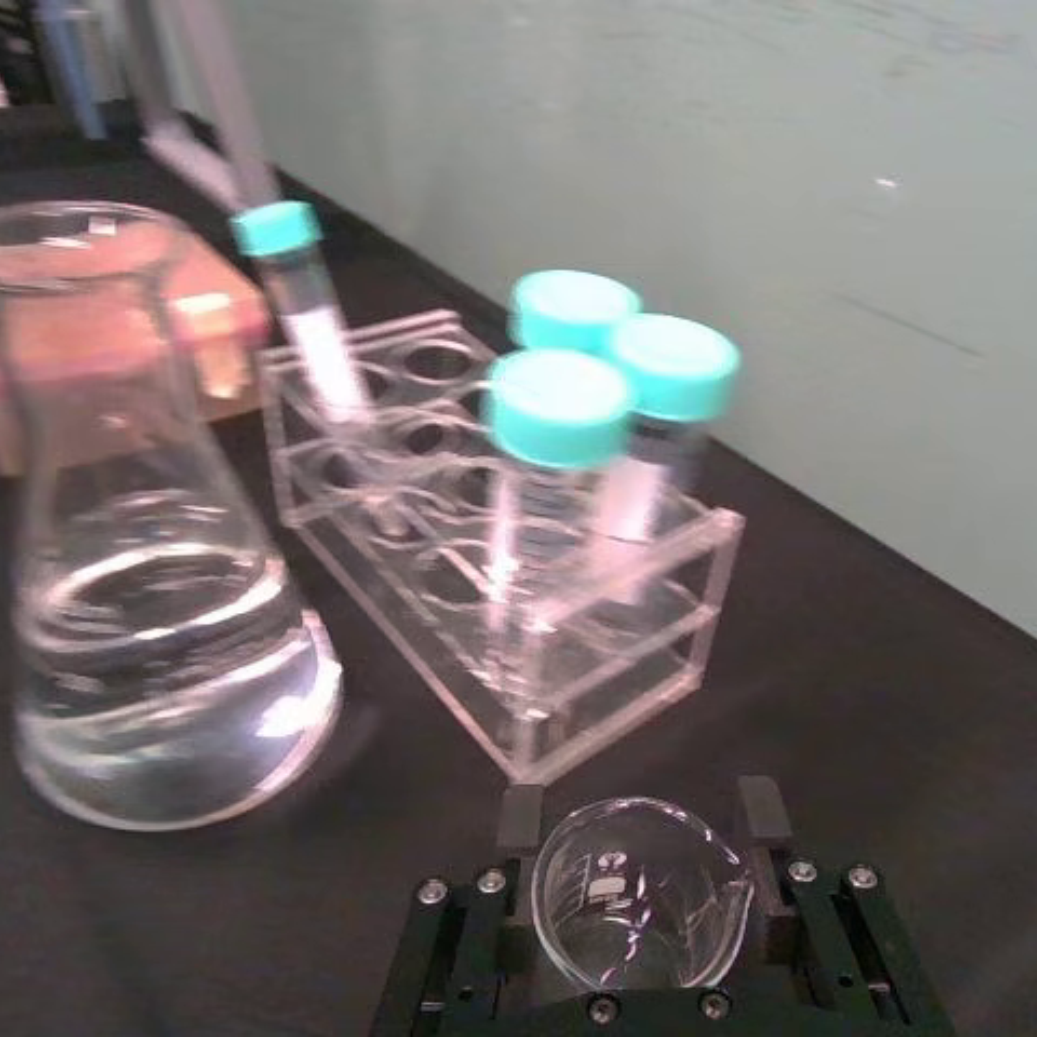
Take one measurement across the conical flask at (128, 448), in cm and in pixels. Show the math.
True size ≈ 15.6 cm
Edges: (83, 204), (199, 824)
Size in pixels = sqrt((199 - 83)^2 + (824 - 204)^2) = 631 px
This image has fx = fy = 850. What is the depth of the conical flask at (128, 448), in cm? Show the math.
Depth = focal length * true size / size in pixels = 850 * 15.6 / 631 = 21.0 cm
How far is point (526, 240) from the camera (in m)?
0.868
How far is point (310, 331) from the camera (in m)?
0.273
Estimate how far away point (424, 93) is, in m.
0.889
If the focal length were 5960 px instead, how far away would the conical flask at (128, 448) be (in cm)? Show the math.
Depth = focal length * true size / size in pixels = 5960 * 15.6 / 631 = 147.3 cm
